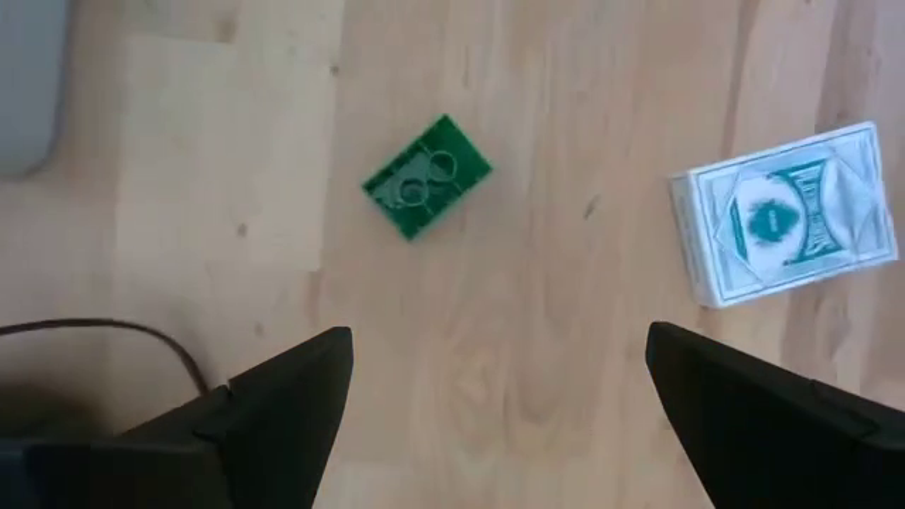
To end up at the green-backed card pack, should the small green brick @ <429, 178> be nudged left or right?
right
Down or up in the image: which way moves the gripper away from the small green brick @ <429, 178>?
down
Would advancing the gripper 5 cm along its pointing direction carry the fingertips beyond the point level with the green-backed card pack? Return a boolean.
false
